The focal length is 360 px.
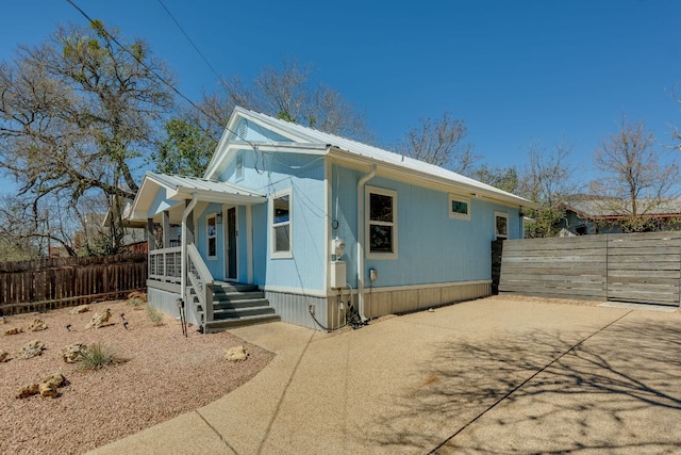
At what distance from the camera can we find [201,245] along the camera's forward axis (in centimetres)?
1148

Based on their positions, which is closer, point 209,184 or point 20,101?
point 209,184

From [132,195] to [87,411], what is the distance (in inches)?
558

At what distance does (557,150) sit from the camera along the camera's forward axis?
71.3ft

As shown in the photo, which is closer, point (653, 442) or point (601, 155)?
point (653, 442)

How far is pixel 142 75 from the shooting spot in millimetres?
16328

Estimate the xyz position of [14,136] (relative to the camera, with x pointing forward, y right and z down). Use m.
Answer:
(13.72, -12.49, -3.46)

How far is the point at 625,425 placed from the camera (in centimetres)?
278

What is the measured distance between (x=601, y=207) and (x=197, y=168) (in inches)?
797

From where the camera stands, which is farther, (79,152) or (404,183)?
(79,152)

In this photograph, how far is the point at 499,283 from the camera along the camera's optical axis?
10789mm

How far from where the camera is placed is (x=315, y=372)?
4430mm

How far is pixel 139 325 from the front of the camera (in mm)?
7812

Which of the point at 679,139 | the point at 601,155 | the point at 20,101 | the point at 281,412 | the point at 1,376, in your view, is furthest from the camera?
the point at 601,155

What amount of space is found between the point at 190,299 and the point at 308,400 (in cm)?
461

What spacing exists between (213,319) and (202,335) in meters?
0.35

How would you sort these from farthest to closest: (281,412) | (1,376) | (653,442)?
1. (1,376)
2. (281,412)
3. (653,442)

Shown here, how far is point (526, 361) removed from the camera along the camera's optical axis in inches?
174

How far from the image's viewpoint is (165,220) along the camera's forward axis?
9.38m

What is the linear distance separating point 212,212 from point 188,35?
15.8 ft

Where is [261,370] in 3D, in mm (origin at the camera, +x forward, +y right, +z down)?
(4602, -1018, 1831)

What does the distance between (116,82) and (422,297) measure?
54.3ft

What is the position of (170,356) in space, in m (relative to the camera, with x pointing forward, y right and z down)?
(5.20, -2.46, 1.87)
